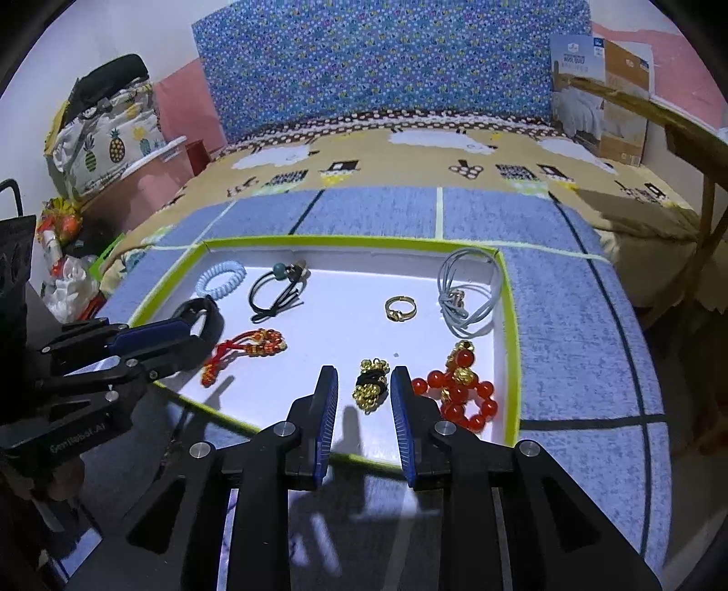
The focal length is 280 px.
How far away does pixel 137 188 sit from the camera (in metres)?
0.72

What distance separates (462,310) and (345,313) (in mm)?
82

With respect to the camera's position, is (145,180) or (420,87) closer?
(145,180)

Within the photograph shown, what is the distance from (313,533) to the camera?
4.07 inches

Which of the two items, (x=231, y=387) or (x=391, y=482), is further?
(x=231, y=387)

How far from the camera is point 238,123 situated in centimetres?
113.6

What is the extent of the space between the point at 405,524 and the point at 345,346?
4.53 inches

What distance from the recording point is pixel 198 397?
0.17 meters

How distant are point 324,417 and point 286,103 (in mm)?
1449

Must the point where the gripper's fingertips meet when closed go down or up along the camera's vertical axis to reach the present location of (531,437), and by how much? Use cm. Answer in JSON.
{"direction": "down", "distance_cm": 3.6}

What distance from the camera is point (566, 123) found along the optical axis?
0.78m

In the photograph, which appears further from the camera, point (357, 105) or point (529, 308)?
point (357, 105)

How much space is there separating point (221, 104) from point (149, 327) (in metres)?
1.52

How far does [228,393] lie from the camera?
0.542 ft

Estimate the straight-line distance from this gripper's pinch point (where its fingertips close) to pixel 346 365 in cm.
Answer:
4.3

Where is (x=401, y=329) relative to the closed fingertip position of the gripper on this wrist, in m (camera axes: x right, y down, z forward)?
(0.025, -0.020, 0.055)

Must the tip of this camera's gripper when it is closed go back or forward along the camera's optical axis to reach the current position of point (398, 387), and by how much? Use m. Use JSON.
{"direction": "back", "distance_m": 0.026}

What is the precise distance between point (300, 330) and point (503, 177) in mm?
549

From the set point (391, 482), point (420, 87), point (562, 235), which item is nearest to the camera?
point (391, 482)

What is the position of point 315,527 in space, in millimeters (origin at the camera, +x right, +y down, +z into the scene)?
(-23, 111, 106)

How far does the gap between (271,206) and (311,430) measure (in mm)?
343

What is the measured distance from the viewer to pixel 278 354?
0.18m

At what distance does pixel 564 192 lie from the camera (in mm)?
446

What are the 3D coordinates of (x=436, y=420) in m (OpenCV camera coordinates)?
(0.024, 0.038, 0.085)

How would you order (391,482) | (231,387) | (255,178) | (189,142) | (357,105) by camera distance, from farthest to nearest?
1. (189,142)
2. (357,105)
3. (255,178)
4. (231,387)
5. (391,482)

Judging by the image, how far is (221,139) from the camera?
1184 mm

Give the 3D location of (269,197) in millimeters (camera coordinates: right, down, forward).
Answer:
(-137, -159, 379)
